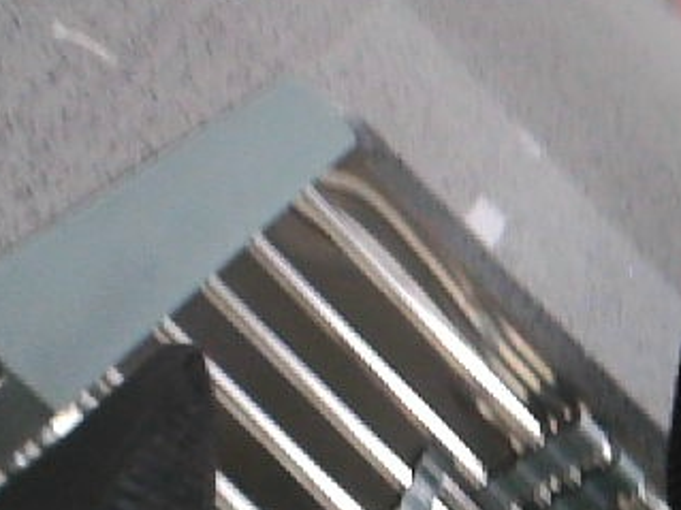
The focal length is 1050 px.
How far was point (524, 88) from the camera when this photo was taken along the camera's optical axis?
562 millimetres

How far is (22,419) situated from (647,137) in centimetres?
50.2

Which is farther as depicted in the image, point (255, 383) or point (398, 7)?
point (398, 7)

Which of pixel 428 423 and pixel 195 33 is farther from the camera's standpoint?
pixel 428 423

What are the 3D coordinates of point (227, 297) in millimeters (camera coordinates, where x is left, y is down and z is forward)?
(39, 15, 376)

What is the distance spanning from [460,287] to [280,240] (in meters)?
0.074

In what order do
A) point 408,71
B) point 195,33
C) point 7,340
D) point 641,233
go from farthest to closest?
point 641,233, point 408,71, point 195,33, point 7,340

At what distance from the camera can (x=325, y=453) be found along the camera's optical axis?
1.277 feet

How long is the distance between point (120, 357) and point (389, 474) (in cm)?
17.2

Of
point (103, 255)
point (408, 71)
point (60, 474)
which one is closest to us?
point (60, 474)

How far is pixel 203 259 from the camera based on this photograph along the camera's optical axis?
30.2 cm

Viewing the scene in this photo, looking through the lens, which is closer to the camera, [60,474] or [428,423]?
[60,474]

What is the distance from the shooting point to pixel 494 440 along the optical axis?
424 mm

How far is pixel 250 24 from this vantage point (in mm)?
402

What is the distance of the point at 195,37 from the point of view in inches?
14.56

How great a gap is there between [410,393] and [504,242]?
74mm

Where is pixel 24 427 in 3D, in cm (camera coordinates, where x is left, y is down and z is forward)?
(6.9, 3.8, 24.6)

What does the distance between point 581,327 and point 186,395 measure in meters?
0.351

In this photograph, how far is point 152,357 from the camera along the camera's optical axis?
114 millimetres

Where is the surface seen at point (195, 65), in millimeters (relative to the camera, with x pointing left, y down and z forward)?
(49, -65, 360)

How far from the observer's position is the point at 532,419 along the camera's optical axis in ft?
1.378

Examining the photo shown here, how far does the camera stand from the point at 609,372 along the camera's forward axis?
0.431 m

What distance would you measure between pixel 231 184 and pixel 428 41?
21.2 centimetres
